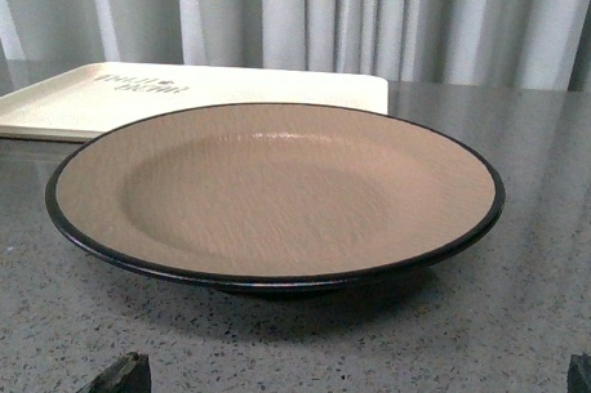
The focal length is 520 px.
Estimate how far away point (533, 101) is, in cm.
60.1
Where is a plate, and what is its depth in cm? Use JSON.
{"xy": [235, 196], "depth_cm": 29.7}
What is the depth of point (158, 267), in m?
0.18
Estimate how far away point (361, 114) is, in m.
0.34
